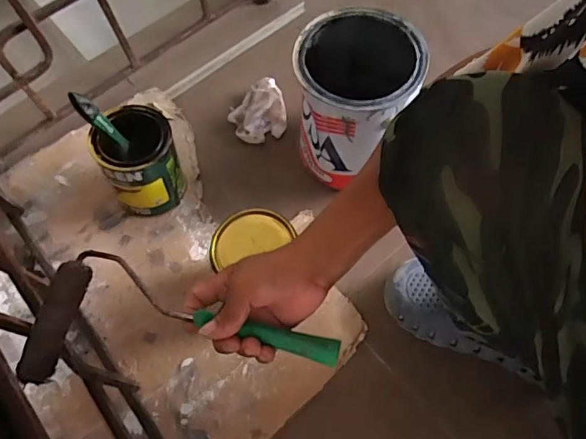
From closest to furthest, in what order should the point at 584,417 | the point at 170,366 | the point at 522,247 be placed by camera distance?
the point at 522,247
the point at 584,417
the point at 170,366

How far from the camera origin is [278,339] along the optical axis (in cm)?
44.5

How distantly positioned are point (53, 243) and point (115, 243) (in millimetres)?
97

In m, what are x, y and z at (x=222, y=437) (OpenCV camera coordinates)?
(-0.087, 0.271, 0.608)

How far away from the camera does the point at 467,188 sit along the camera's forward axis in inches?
10.12

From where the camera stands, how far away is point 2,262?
52.0 cm

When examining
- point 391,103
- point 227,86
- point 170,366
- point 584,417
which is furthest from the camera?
point 227,86

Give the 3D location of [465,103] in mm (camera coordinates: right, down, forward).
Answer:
(96, -65, 268)

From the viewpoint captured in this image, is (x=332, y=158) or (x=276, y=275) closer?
(x=276, y=275)

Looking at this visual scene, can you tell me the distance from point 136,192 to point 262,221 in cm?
21.2

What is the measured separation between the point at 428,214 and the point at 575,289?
10.4 cm

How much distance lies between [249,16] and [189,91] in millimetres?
190

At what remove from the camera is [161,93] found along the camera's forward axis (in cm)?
85.0

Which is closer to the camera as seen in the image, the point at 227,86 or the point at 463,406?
the point at 463,406

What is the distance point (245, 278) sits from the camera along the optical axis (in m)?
0.429

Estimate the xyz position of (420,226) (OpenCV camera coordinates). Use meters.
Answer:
(0.082, 0.005, 0.308)

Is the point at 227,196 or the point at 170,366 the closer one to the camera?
the point at 170,366

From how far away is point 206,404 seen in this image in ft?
2.024

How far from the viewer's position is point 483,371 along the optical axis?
0.617 metres

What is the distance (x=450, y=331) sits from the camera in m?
0.617

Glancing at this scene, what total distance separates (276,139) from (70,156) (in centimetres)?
32.9

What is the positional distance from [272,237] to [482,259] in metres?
0.329

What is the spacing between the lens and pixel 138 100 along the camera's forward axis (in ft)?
2.746
